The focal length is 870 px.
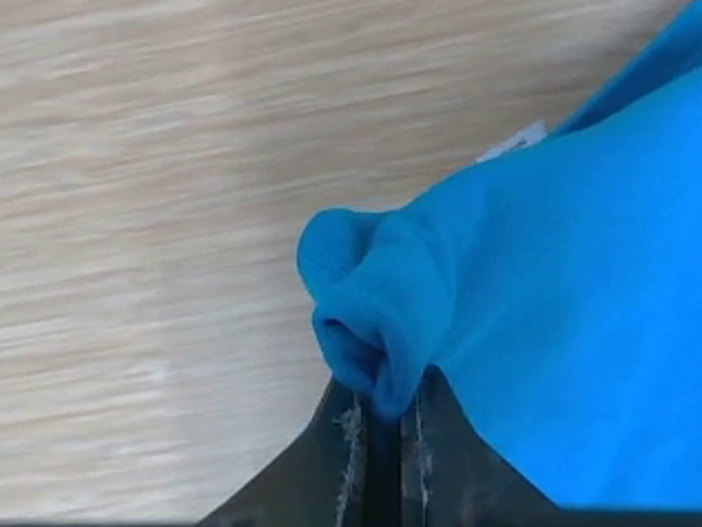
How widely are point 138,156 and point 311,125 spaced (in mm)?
56

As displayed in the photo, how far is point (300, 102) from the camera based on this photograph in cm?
26.9

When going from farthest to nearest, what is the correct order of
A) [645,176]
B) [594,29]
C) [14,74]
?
[14,74]
[594,29]
[645,176]

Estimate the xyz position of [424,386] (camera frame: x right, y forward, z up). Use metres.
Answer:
(0.011, 0.133, -0.019)

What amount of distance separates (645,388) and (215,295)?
0.445ft

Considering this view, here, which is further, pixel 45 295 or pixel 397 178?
pixel 45 295

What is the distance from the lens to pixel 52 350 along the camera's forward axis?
0.295 metres

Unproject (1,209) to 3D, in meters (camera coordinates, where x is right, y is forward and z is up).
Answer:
(-0.113, 0.290, 0.018)

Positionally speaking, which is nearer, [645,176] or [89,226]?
[645,176]

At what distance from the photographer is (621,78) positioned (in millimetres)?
243

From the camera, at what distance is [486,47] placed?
25.7 cm

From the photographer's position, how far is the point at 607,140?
219 mm

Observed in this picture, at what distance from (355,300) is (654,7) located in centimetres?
16.7

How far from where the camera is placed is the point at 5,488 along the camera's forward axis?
0.307 metres

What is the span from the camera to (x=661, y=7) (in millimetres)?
247

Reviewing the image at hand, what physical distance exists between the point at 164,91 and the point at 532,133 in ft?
0.374

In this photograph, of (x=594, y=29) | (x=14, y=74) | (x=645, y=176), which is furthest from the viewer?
(x=14, y=74)

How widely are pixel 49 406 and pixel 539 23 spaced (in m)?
0.202

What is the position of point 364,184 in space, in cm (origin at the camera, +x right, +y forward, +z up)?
(0.4, 27.0, 2.4)

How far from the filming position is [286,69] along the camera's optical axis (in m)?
0.268

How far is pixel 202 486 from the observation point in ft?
0.967

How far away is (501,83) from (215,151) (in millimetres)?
91

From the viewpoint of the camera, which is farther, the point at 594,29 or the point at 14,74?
the point at 14,74
